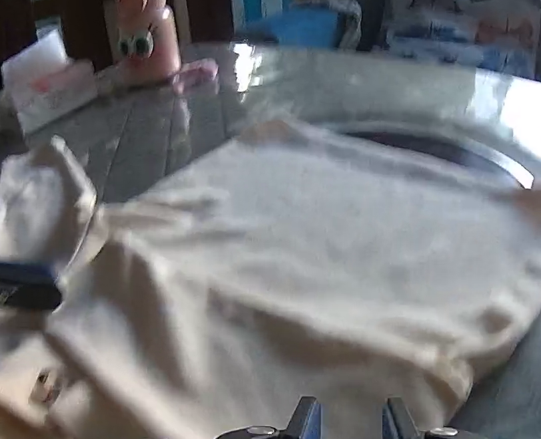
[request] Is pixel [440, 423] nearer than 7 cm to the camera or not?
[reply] No
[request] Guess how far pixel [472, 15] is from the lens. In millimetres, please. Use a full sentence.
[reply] Pixel [472, 15] lies at roughly 1601 mm from the camera.
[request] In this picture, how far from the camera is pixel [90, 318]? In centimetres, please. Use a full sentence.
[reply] Pixel [90, 318] lies at roughly 25.7 cm from the camera.
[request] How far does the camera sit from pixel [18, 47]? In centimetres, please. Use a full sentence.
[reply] From the viewpoint of this photo, pixel [18, 47] is 383.4 cm away.
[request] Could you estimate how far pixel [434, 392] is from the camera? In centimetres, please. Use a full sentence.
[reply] The distance from the camera to pixel [434, 392] is 18.4 cm.
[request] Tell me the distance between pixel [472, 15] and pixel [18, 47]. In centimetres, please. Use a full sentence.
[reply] As the crow flies, pixel [472, 15] to pixel [18, 47] is 379.6 cm.
